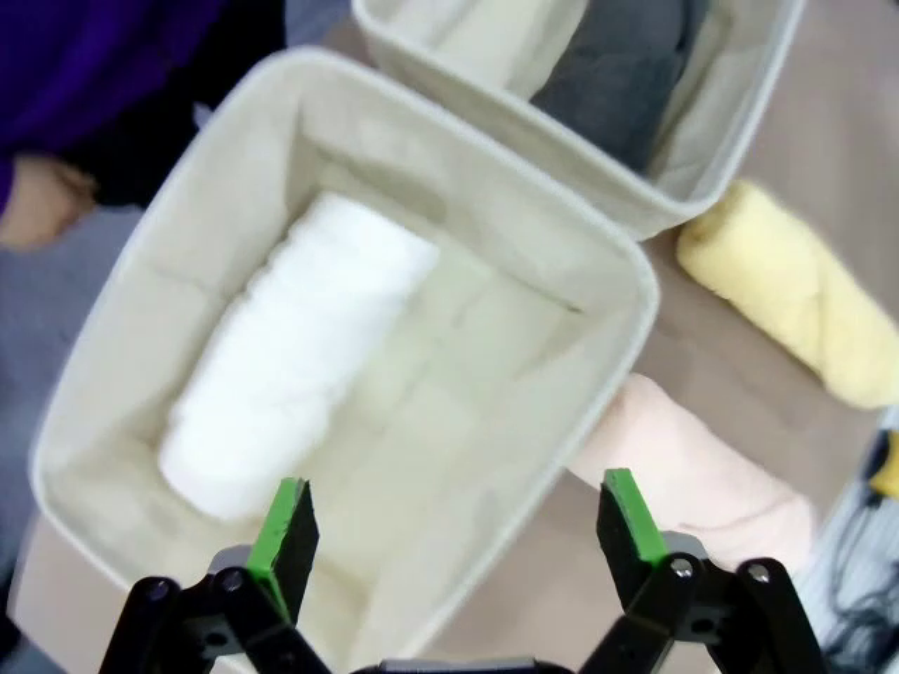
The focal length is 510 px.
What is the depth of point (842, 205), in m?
0.352
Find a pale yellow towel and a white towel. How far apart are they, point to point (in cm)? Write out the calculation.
Pale yellow towel: at (750, 252), depth ~ 28.1 cm
White towel: at (291, 343), depth ~ 27.3 cm
Difference across the image ~ 28.6 cm
Depth difference = 28.1 - 27.3 = 0.8 cm
Straight-line distance = sqrt(difference across the image**2 + depth difference**2) = sqrt(28.6**2 + 0.8**2) = 28.6 cm
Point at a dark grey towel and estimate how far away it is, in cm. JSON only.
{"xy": [607, 90], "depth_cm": 26.9}
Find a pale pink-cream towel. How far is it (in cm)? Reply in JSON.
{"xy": [707, 492], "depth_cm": 28.5}
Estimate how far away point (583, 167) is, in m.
0.240
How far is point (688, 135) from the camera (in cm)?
29.4
